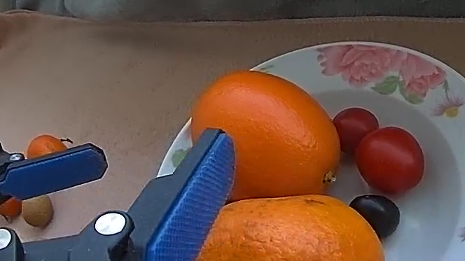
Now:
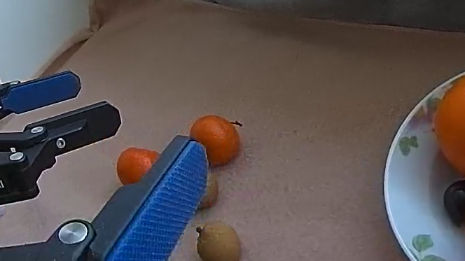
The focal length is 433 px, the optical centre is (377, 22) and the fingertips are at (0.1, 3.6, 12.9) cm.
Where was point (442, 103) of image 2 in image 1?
[199, 112]
